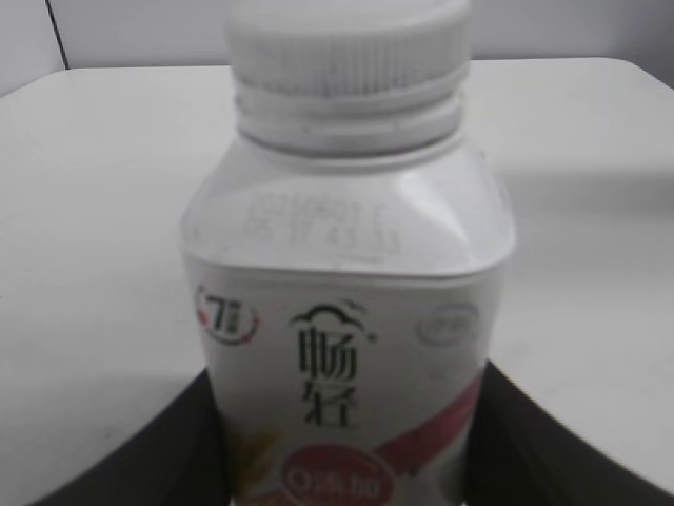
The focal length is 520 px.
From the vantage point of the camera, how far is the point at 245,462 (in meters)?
0.090

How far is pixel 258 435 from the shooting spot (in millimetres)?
86

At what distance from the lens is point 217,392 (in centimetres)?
9.0

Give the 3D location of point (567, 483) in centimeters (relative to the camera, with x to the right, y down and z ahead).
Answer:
(3.0, 3.2, 6.9)

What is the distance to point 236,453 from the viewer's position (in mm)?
91

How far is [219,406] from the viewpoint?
9.2 cm

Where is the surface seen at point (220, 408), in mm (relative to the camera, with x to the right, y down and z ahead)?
(-21, 30, 92)

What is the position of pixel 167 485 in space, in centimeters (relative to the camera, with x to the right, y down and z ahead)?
(-2.4, 3.4, 7.1)

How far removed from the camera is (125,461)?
7.6cm

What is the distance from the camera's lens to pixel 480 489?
97mm

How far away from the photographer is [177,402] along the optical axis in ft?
0.306

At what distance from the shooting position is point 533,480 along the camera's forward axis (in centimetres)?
7.2
